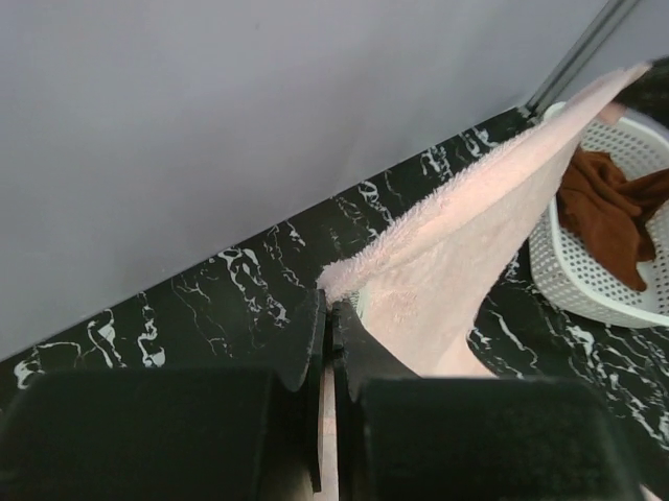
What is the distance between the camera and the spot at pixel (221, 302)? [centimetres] 47.1 centimetres or so.
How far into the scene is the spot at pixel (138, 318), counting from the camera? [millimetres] It's roughly 444 millimetres from the lens.
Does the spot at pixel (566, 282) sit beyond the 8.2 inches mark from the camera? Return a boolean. true
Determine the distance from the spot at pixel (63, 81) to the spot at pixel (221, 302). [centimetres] 29.4 centimetres
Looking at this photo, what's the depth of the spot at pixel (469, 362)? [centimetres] The camera is 48.4 centimetres from the spot at pixel (469, 362).
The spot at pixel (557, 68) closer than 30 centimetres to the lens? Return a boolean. false
